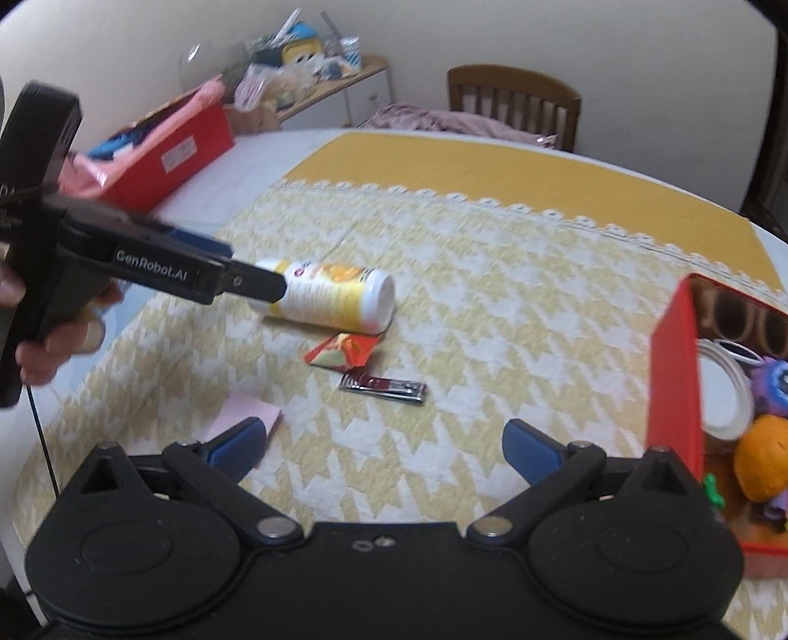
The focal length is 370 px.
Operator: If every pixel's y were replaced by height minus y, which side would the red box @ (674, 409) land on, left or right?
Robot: Right
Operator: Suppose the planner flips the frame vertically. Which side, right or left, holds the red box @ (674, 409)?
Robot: Right
